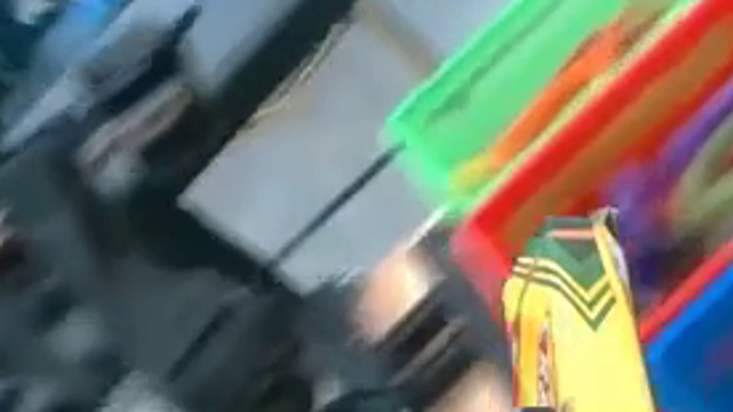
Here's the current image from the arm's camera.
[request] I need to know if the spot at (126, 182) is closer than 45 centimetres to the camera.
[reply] Yep.
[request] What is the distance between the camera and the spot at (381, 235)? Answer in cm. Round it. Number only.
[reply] 227
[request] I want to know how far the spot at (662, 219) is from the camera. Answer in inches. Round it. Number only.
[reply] 12
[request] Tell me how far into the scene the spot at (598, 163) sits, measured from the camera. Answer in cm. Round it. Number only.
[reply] 33
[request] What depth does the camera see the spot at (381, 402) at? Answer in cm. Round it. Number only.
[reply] 57
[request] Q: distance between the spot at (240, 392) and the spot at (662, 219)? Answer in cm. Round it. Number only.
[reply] 31
